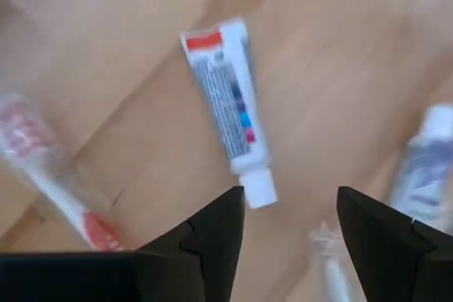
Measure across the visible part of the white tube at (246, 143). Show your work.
True span: about 10.3 cm
Edge pixels: (212, 28), (265, 206)
Span in pixels = sqrt((265 - 212)^2 + (206 - 28)^2) = 186 px
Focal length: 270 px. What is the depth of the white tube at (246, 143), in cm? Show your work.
Depth = focal length * true span / span in pixels = 270 * 10.3 / 186 = 15.0 cm
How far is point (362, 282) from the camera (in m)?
0.086
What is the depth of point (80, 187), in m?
0.140
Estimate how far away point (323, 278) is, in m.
0.157
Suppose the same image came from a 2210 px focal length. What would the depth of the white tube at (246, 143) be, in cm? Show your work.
Depth = focal length * true span / span in pixels = 2210 * 10.3 / 186 = 122.4 cm
